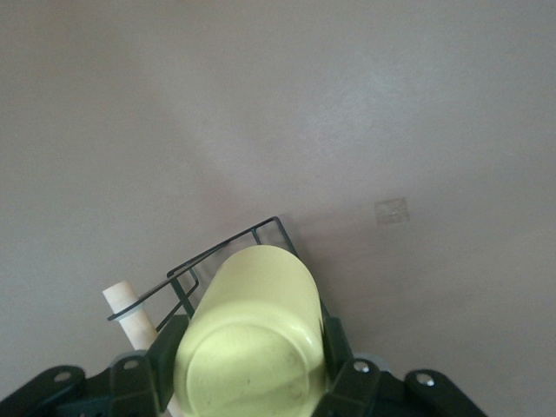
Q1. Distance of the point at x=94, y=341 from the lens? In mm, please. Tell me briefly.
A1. I'd estimate 384 mm.

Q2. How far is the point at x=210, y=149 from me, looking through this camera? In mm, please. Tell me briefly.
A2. The point at x=210, y=149 sits about 341 mm away.

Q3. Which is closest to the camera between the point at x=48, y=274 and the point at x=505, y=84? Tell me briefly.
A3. The point at x=505, y=84 is closer.

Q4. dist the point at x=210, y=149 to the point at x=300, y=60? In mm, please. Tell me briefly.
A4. Around 123 mm.

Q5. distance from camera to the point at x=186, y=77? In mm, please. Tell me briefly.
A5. Approximately 338 mm.

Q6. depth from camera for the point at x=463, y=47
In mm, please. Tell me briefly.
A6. The camera is 297 mm from the point at x=463, y=47.

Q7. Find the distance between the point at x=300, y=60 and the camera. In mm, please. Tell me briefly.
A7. The depth is 319 mm.

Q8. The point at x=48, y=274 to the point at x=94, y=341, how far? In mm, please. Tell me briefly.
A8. The distance is about 95 mm.

